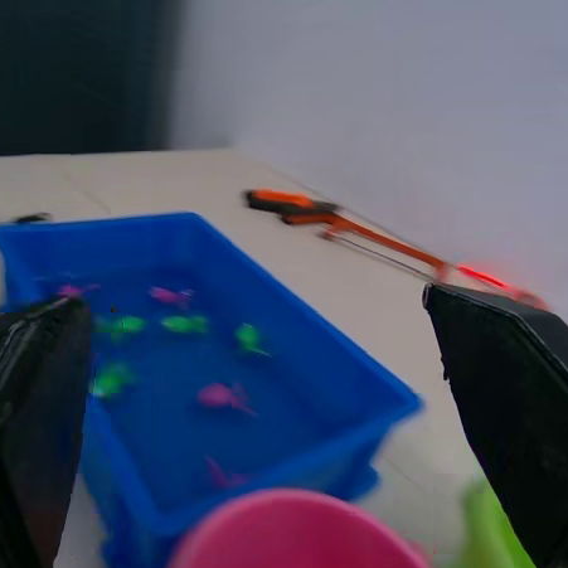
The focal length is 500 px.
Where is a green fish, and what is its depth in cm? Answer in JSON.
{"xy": [183, 324], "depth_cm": 43.2}
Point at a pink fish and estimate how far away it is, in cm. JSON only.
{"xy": [215, 396], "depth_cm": 36.9}
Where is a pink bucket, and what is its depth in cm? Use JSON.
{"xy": [341, 550], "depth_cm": 22.0}
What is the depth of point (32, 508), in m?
0.07
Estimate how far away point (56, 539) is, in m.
0.07
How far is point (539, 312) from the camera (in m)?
0.07
